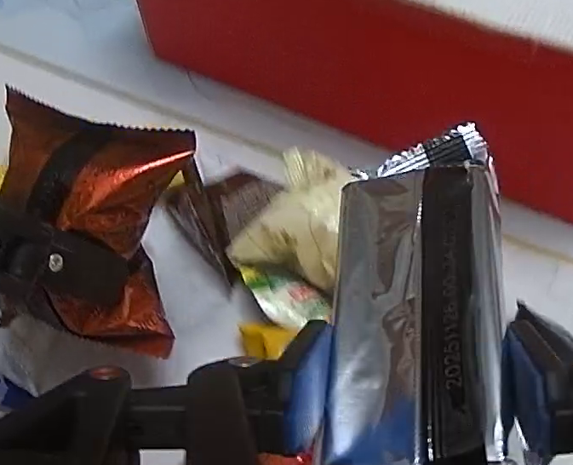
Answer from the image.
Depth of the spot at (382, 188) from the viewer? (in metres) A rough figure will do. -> That's 0.17 metres.
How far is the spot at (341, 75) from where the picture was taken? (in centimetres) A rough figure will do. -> 30 centimetres from the camera.
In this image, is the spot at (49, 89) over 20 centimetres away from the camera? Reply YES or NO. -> YES
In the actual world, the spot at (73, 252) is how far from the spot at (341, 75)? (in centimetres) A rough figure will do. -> The distance is about 17 centimetres.
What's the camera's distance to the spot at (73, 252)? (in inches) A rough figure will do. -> Depth: 7 inches.
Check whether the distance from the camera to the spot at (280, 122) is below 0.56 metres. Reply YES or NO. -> YES
